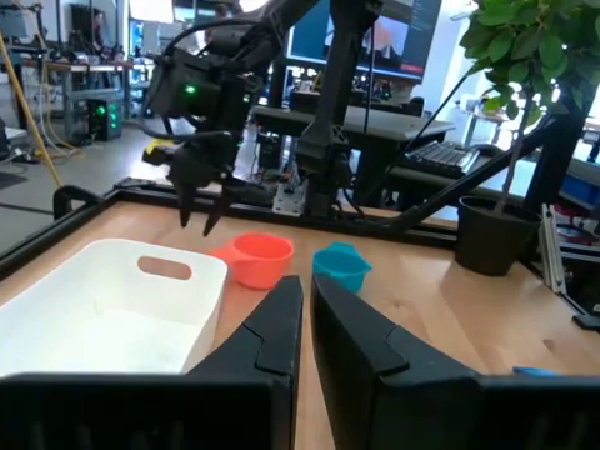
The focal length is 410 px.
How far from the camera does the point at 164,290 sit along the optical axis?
39.9 centimetres

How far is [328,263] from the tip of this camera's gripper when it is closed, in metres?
0.428

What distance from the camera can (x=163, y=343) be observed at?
1.234ft

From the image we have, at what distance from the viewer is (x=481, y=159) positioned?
1.151 meters

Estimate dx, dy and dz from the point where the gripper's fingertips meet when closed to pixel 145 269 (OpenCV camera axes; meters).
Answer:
(-0.159, 0.025, 0.291)

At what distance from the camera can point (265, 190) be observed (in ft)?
1.783

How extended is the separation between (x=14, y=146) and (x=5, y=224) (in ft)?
4.996

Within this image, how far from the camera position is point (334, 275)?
0.494m

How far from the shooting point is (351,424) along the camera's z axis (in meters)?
0.072

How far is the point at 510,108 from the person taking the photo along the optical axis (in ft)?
1.876

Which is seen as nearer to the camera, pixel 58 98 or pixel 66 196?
pixel 66 196

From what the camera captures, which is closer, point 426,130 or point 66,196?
point 66,196

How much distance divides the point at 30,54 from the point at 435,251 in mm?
4062

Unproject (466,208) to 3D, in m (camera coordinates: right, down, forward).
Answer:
(0.254, -0.026, 0.642)

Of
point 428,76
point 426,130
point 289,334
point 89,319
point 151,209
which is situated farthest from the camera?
point 428,76

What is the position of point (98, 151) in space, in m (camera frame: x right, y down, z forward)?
(-1.989, -0.720, 3.827)

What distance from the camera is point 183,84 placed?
431mm

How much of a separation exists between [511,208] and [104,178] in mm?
3067

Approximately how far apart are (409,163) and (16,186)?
9.989 feet

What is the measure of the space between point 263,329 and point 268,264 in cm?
42.2

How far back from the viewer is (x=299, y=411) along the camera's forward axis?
13.09 inches

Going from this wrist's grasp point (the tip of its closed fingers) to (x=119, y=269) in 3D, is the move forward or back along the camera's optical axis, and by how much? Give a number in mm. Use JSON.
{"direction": "forward", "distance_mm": 285}

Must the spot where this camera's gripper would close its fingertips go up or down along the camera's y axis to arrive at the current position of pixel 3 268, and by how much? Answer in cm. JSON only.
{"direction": "down", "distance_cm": 2.9}

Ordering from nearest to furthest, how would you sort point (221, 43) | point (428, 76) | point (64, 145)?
point (221, 43) < point (428, 76) < point (64, 145)

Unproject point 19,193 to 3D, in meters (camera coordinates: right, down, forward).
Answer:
(-2.025, -0.230, 2.746)

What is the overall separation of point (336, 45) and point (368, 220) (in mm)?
300

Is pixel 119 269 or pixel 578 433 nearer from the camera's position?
pixel 578 433
